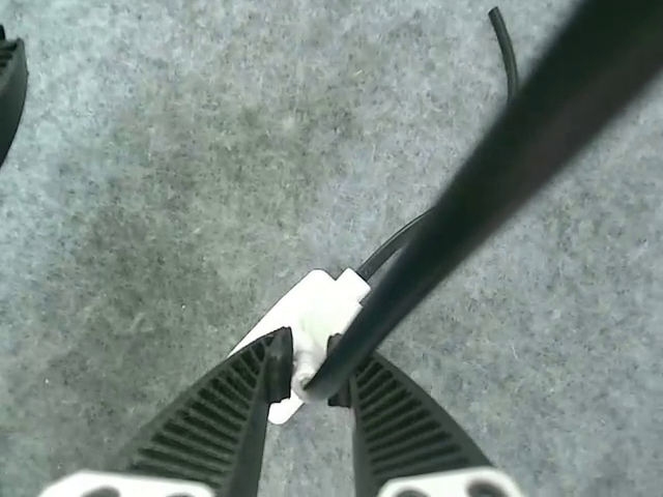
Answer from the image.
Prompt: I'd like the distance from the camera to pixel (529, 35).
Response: About 7.1in.

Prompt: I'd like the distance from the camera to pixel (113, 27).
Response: About 7.0in.

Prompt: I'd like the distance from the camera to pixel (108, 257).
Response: About 7.0in.

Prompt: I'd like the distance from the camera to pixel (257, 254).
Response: About 7.0in.

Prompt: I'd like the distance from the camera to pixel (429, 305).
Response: About 7.1in.

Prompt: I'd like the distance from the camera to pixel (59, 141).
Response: About 6.9in.

